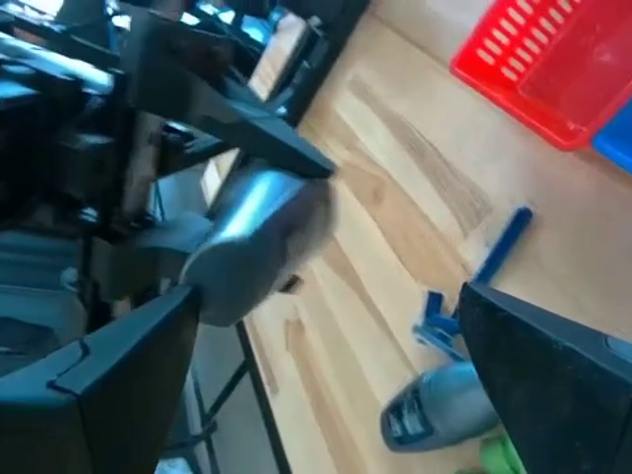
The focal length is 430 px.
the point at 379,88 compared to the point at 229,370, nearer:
the point at 379,88
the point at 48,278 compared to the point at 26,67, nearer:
the point at 26,67
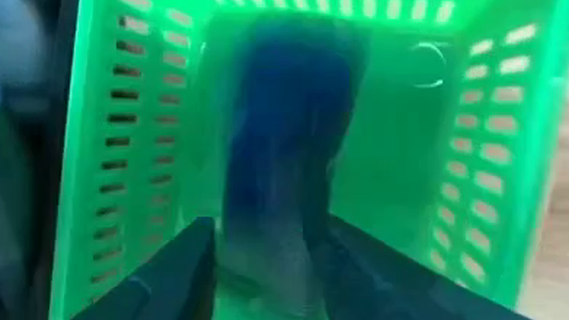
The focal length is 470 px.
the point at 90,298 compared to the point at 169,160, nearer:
the point at 90,298
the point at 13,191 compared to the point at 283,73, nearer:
the point at 13,191
